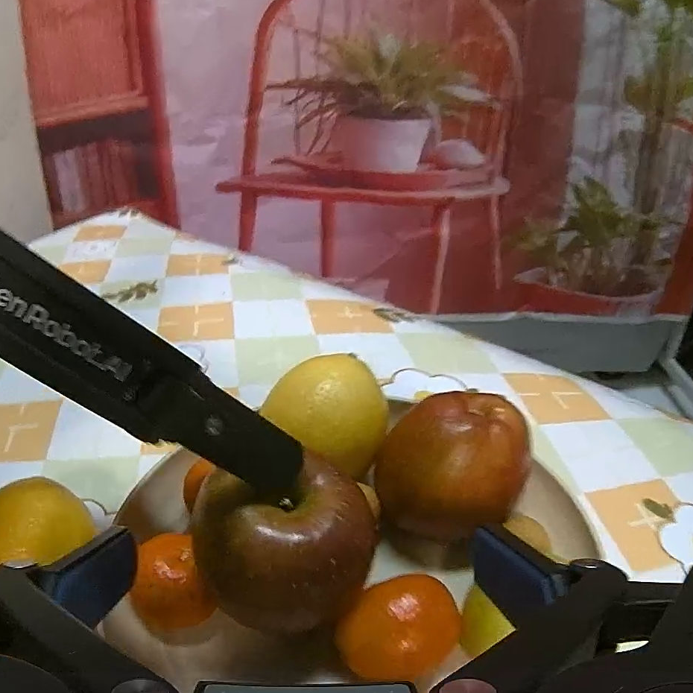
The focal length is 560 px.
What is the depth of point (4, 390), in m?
0.330
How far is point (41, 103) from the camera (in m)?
0.673
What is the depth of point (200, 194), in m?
0.799
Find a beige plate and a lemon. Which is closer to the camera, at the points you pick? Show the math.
Beige plate: at (225, 650), depth ≈ 19.3 cm
Lemon: at (328, 402), depth ≈ 23.1 cm
Compare the depths: 19.3 < 23.1
Answer: beige plate
